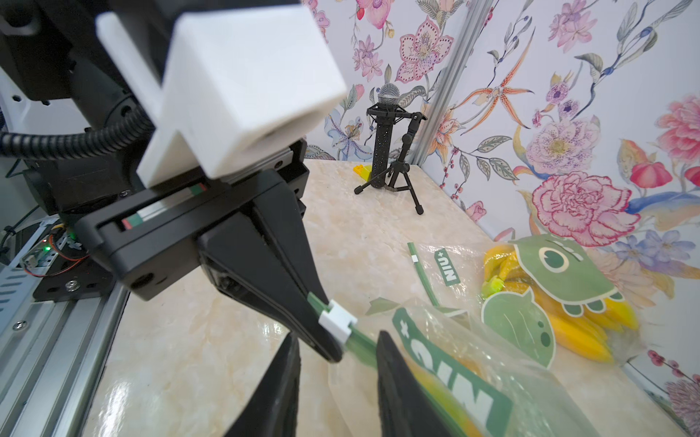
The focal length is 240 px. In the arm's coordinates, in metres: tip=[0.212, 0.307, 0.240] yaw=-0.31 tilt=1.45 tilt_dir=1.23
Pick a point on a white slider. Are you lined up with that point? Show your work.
White slider: pixel (338, 322)
Spot straight below the gripper: (335, 367)
Error right in the picture ≈ -0.002 m
Error up in the picture ≈ 0.011 m
Picture right, in the arm's axes = (cos(yaw), sin(yaw)) = (cos(-0.31), sin(-0.31)) = (0.952, -0.305)
Picture up, in the arm's axes = (-sin(yaw), cos(yaw)) = (0.305, 0.952)
Move = error right × picture right + error up × picture up = -0.002 × (0.952, -0.305) + 0.011 × (0.305, 0.952) = (0.001, 0.011) m
New position = tip + move = (0.212, 0.307) + (0.001, 0.011) = (0.213, 0.318) m
Length of the move = √(0.001² + 0.011²) = 0.011 m
Lined up (within 0.02 m)? 0.011 < 0.02, so yes
